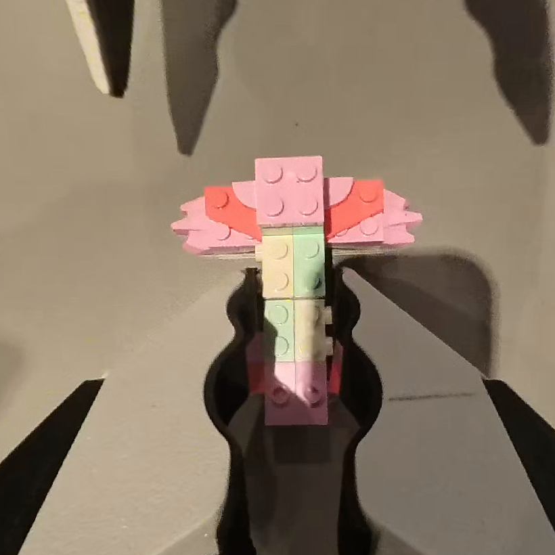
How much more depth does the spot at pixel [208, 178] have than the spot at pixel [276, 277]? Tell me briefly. Approximately 1.1 inches.
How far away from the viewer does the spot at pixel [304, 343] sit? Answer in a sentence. That's 5.4 inches.
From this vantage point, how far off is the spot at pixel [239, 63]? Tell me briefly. Depth: 6.8 inches.
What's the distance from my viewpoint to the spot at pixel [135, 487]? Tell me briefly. Close to 2.9 inches.
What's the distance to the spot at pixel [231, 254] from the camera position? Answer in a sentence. That's 6.3 inches.
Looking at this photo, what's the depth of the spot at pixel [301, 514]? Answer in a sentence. That's 5.7 inches.
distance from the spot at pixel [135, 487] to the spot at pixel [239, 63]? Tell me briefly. Best guess: 5.3 inches.
